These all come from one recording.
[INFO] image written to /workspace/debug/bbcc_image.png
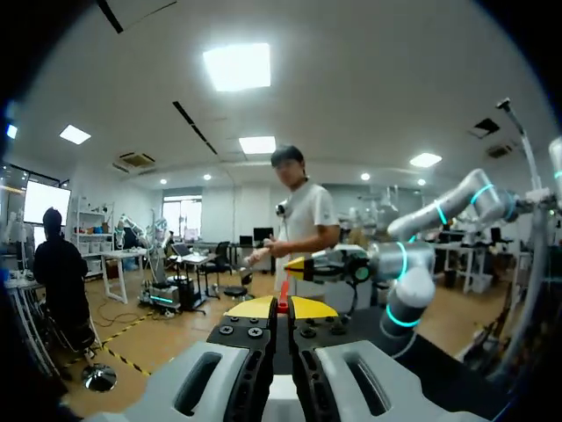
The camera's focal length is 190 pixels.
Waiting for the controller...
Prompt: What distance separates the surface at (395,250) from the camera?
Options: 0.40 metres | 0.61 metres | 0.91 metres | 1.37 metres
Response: 0.40 metres

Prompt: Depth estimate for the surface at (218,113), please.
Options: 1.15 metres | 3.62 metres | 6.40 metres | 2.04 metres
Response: 2.04 metres

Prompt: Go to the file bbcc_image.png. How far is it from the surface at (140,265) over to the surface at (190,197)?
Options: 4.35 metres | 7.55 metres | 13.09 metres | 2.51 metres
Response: 2.51 metres

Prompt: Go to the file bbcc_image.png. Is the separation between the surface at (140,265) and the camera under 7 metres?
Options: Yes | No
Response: Yes

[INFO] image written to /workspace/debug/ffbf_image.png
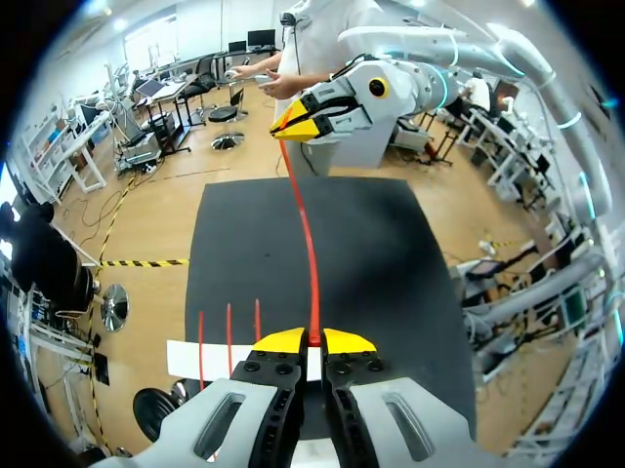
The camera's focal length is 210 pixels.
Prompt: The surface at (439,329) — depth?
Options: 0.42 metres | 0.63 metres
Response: 0.42 metres

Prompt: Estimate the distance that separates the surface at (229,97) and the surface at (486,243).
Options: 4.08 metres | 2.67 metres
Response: 4.08 metres

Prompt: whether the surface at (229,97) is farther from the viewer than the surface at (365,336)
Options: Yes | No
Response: Yes

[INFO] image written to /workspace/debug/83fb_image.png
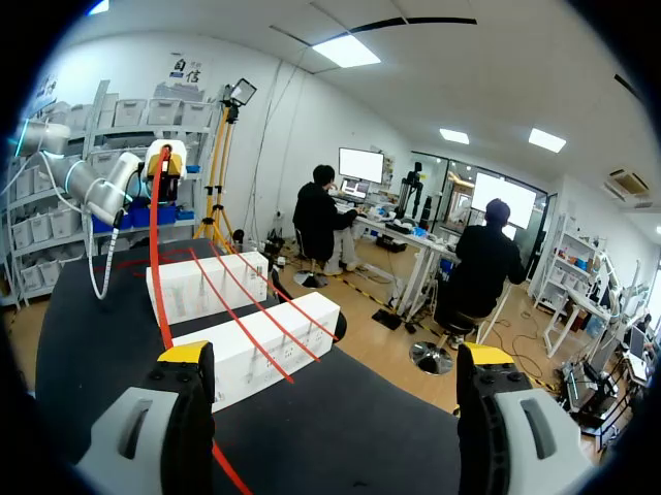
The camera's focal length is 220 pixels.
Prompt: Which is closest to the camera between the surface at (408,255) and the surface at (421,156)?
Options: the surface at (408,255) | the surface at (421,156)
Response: the surface at (408,255)

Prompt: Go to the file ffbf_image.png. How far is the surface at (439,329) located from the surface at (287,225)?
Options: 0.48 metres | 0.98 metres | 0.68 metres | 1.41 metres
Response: 0.48 metres

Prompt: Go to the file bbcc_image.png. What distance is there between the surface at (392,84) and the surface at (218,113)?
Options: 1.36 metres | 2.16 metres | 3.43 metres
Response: 2.16 metres

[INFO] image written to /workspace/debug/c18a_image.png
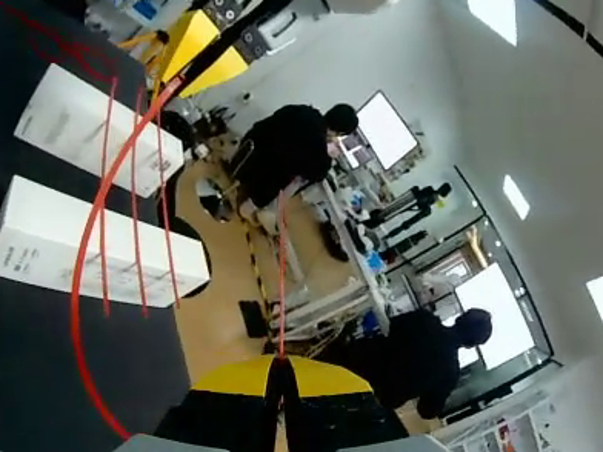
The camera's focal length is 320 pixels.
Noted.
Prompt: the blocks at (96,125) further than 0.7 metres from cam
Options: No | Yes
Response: No

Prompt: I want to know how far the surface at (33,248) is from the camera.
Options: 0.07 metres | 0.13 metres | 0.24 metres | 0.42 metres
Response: 0.24 metres

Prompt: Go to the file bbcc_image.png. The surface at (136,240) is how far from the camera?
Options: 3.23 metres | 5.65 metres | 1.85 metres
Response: 3.23 metres

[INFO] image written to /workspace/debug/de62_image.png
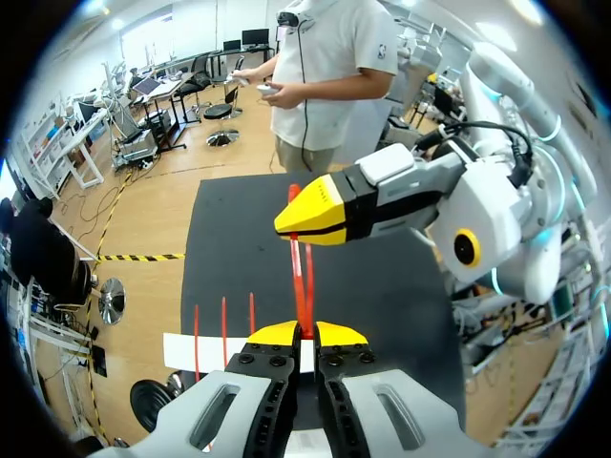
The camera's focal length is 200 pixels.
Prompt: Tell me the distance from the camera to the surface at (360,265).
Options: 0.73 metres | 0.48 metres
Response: 0.48 metres

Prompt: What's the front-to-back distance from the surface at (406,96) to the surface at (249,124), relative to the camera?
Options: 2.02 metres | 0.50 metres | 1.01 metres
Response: 0.50 metres

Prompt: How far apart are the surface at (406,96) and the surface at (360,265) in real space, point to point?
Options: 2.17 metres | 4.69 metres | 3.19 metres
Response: 2.17 metres

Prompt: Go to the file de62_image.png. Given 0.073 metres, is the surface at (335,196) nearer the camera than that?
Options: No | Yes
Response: No

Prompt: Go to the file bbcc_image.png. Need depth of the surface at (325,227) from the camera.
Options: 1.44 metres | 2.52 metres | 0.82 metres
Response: 0.82 metres

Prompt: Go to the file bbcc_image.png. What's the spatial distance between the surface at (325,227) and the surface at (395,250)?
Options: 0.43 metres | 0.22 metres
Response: 0.43 metres

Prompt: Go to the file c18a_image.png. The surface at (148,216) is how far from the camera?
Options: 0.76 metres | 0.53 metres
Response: 0.53 metres

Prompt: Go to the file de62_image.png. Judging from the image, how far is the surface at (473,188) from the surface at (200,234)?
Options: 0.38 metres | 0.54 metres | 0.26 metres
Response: 0.54 metres

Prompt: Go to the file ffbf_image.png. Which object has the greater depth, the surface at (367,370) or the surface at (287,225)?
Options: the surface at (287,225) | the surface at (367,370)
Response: the surface at (287,225)

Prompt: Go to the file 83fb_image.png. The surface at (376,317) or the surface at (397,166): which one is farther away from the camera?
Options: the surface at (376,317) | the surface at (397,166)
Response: the surface at (397,166)

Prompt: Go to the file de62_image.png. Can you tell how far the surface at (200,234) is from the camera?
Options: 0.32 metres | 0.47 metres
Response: 0.47 metres

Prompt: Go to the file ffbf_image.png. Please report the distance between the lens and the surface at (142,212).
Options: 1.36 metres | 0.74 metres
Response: 1.36 metres

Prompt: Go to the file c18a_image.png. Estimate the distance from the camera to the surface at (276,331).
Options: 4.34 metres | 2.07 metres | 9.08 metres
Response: 2.07 metres

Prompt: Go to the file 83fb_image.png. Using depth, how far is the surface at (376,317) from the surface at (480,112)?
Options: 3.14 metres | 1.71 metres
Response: 3.14 metres

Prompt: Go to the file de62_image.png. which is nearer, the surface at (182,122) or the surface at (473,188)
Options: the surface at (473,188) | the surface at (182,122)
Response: the surface at (473,188)

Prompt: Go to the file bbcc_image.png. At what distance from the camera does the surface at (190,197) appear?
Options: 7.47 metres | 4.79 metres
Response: 4.79 metres

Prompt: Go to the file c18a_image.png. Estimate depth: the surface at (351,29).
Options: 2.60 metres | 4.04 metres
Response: 2.60 metres

